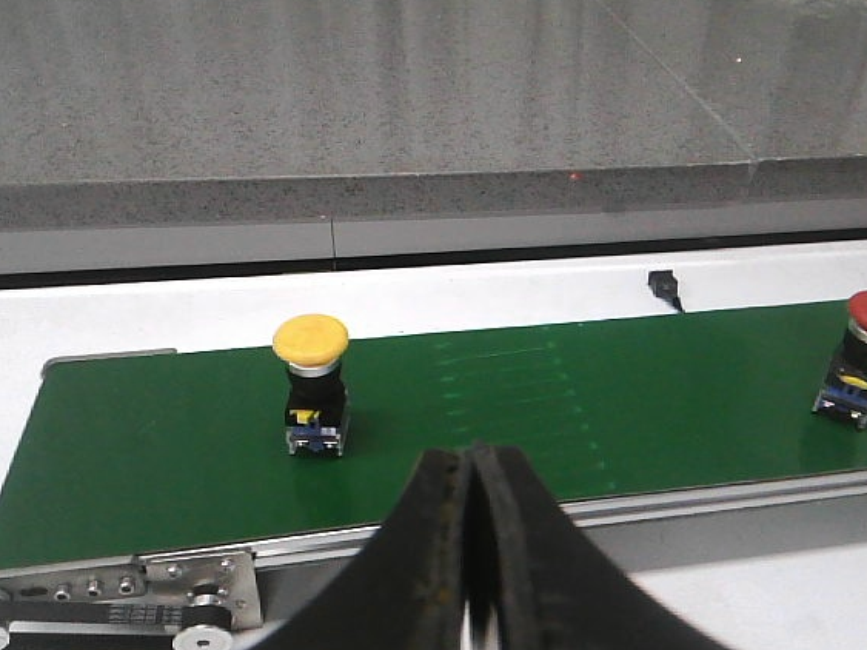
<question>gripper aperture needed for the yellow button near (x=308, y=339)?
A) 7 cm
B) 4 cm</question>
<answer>B</answer>
